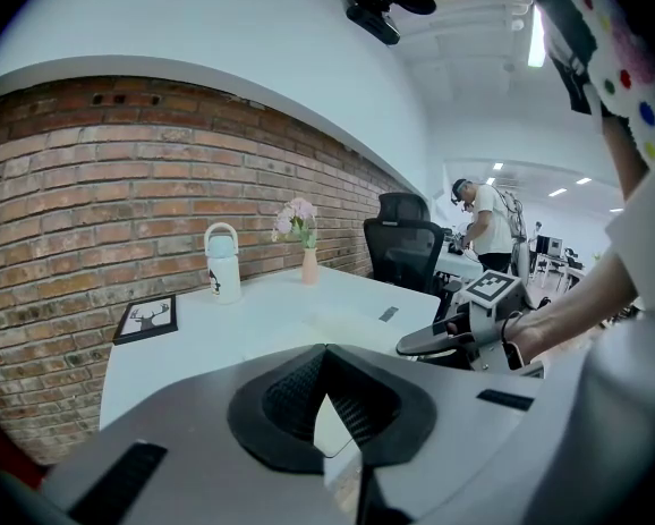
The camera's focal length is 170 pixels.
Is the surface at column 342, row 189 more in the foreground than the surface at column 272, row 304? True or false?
False.
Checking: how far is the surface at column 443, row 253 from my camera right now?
1440 mm.
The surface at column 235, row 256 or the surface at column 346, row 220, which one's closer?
The surface at column 235, row 256.
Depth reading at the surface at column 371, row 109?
844 mm.
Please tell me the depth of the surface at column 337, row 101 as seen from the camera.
623 mm.
